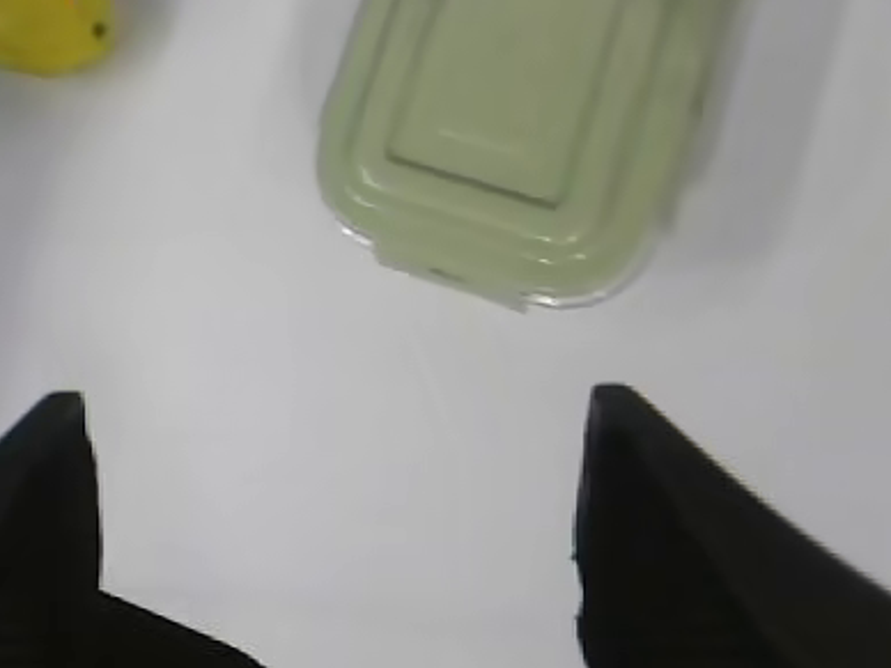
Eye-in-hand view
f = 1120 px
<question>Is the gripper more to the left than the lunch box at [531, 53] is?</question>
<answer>Yes</answer>
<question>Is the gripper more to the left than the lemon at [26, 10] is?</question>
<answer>No</answer>
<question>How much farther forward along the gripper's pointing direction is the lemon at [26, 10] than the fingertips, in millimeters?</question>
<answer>296</answer>
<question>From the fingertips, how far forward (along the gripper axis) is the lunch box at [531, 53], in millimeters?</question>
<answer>226</answer>
